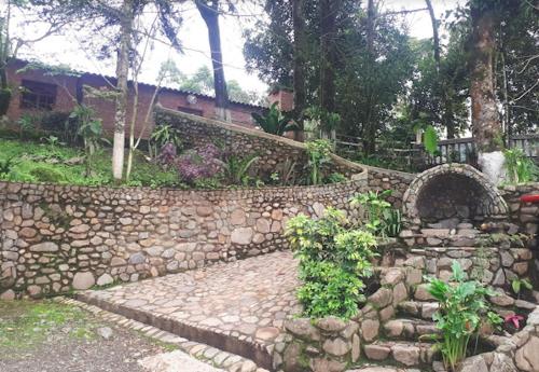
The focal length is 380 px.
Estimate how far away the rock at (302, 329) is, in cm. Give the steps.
Edge pixels: (285, 328), (317, 329)
Physical size ≈ 35.5 cm
Size in the image = √((317 - 285)² + (329 - 328)²) = 32 px
Depth = focal length · physical size / size in the image = 380 · 35.5 / 32 = 421.6 cm
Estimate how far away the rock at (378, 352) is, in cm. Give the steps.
Edge pixels: (363, 350), (390, 353)
Physical size ≈ 29.4 cm
Size in the image = √((390 - 363)² + (353 - 350)²) = 27 px
Depth = focal length · physical size / size in the image = 380 · 29.4 / 27 = 413.8 cm
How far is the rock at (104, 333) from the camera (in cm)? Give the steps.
Edge pixels: (97, 332), (113, 332)
Physical size ≈ 21.7 cm
Size in the image = 113 - 97 = 16 px
Depth = focal length · physical size / size in the image = 380 · 21.7 / 16 = 515.4 cm
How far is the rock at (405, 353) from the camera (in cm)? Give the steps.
Edge pixels: (392, 355), (419, 355)
Physical size ≈ 29.5 cm
Size in the image = 419 - 392 = 27 px
Depth = focal length · physical size / size in the image = 380 · 29.5 / 27 = 415.2 cm
